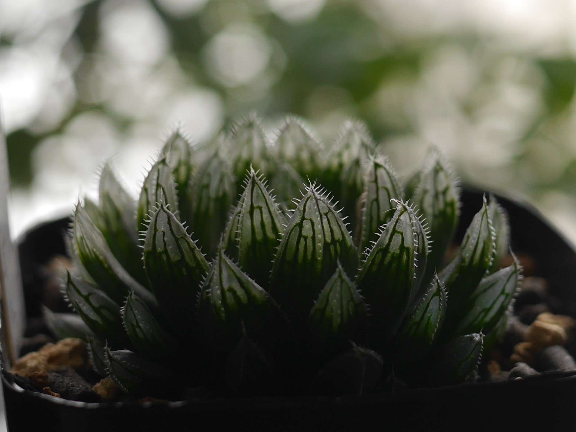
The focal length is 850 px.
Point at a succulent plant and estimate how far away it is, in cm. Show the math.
Position in the image: (284, 269)
Edge pixels: (67, 272), (519, 269)
Apparent span = √((519 − 67)² + (272 − 269)²) = 452 px
Physical span ≈ 5.7 cm
Depth = focal length × physical span / apparent span = 850 × 5.7 / 452 = 10.7 cm
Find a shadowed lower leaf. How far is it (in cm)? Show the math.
Position in the image: (420, 328)
Edge pixels: (400, 372), (441, 282)
Apparent span = √((441 − 400)² + (372 − 282)²) = 99 px
Physical span ≈ 1.2 cm
Depth = focal length × physical span / apparent span = 850 × 1.2 / 99 = 10.3 cm
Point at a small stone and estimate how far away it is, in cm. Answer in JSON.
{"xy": [72, 386], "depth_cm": 11.2}
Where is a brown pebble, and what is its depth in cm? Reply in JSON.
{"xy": [65, 353], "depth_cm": 12.3}
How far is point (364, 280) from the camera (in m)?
0.10
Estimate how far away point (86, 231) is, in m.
0.11
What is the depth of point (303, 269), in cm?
10.2
